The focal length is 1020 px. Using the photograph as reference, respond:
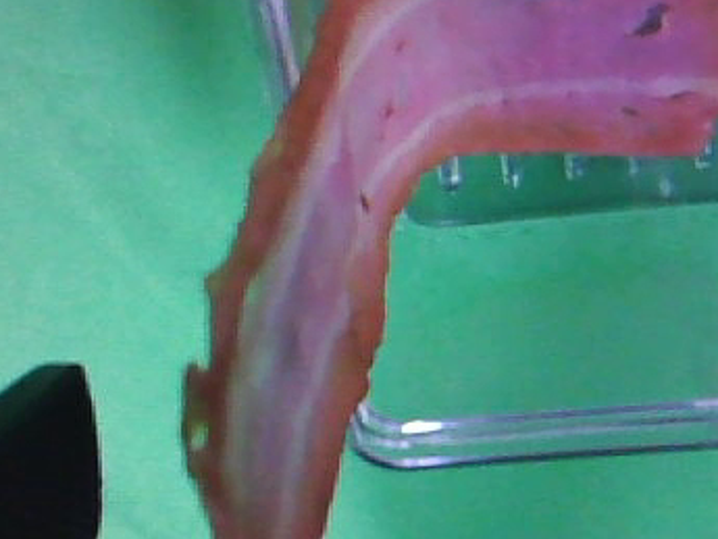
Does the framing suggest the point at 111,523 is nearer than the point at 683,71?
No

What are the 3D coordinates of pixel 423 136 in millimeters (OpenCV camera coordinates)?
(10, -21, 160)

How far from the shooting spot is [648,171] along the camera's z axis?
0.574 ft

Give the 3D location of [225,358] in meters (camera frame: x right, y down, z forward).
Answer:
(-0.012, 0.008, 0.095)

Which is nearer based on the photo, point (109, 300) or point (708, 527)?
point (109, 300)

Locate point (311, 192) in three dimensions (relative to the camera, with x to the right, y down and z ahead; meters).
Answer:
(-0.005, -0.009, 0.116)

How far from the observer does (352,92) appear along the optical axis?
13.7 cm

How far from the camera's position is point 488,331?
201 millimetres

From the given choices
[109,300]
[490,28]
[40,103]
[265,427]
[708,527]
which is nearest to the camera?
[265,427]

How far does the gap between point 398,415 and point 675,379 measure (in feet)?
0.185

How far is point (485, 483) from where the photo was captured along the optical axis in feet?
0.742

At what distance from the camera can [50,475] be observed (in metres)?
0.111

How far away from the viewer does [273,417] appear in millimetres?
110

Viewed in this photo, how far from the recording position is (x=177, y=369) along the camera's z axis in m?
0.211

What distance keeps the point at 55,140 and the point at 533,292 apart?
91mm

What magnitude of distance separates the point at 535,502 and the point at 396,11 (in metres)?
0.127

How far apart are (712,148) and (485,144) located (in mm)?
39

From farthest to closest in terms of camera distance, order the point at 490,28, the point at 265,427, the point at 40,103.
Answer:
the point at 40,103, the point at 490,28, the point at 265,427

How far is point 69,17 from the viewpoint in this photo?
0.167m

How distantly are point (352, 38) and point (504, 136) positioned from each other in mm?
45

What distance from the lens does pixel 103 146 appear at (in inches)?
7.13

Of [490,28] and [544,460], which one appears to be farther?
[544,460]

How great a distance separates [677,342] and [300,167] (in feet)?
0.377
